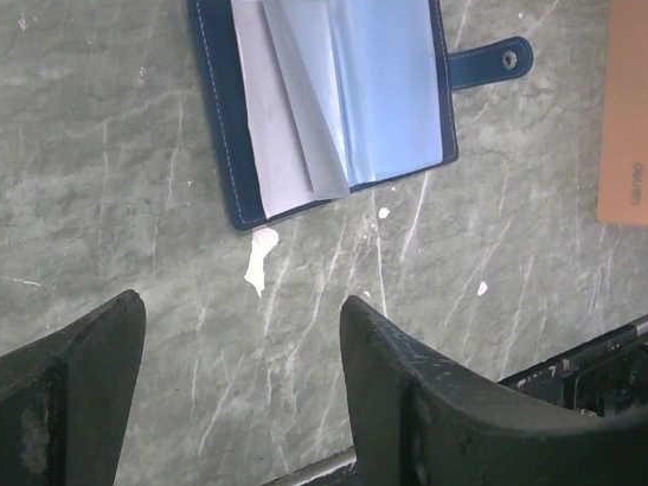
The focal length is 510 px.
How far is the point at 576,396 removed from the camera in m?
0.435

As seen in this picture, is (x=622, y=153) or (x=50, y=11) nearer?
(x=50, y=11)

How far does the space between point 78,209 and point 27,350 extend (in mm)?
117

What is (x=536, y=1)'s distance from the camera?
1.182ft

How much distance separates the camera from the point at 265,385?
26.2 cm

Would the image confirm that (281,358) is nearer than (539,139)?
Yes

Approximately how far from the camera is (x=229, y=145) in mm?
219

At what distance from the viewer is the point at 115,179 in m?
0.203

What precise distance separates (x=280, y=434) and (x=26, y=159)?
0.602ft

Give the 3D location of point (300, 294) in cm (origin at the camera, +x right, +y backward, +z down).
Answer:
(-1.3, -26.8, 2.7)

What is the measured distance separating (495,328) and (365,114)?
19.4cm

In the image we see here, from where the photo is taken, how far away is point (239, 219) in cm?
22.6

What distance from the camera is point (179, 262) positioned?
225 millimetres

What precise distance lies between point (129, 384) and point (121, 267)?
9.2cm

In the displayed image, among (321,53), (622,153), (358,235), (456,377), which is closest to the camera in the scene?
(456,377)

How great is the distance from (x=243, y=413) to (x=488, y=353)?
19.4cm

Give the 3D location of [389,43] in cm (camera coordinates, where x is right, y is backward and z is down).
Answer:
(3.2, -26.6, -10.2)

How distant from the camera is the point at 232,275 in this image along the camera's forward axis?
0.796 feet

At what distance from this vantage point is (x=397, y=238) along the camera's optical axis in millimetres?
306

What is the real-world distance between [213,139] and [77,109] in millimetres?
60

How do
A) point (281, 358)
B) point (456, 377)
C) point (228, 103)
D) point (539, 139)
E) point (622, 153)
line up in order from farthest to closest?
point (622, 153), point (539, 139), point (281, 358), point (228, 103), point (456, 377)

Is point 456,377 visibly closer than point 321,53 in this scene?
Yes

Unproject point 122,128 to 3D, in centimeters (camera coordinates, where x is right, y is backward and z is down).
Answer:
(-8.3, -20.3, -4.7)
